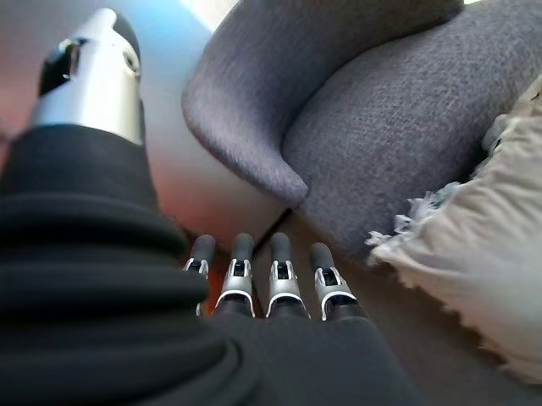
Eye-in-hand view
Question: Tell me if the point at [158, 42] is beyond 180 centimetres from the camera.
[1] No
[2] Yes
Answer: 1

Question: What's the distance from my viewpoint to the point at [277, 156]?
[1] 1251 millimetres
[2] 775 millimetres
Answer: 2

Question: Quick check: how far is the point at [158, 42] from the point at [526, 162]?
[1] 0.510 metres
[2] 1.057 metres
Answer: 2

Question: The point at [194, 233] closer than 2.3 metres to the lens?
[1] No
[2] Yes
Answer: 2

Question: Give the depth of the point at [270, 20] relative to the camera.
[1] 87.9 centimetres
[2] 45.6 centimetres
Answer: 1

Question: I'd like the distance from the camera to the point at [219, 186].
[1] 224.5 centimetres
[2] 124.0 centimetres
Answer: 2

